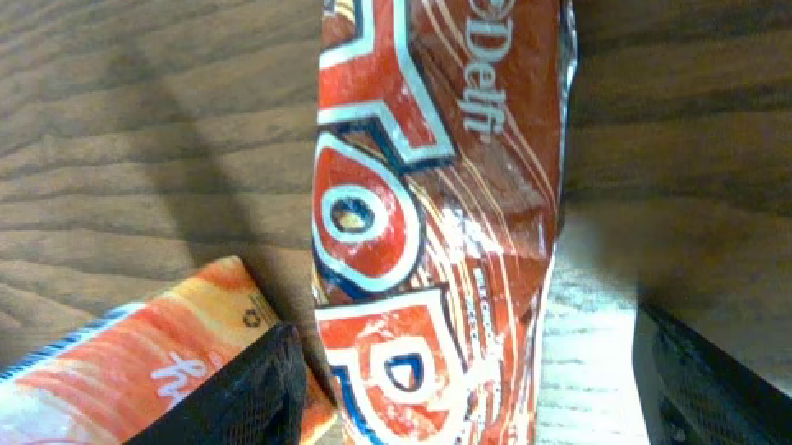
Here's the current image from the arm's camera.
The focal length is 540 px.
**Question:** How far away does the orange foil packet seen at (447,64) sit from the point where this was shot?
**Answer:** 7.9 centimetres

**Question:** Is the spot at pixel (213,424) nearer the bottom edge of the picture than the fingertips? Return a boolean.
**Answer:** True

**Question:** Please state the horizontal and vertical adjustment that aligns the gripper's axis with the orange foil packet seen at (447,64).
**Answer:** 0.1 centimetres left; 5.2 centimetres up

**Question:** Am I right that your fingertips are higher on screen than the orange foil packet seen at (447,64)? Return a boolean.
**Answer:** False

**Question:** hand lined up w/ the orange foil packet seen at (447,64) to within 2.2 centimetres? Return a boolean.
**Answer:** False

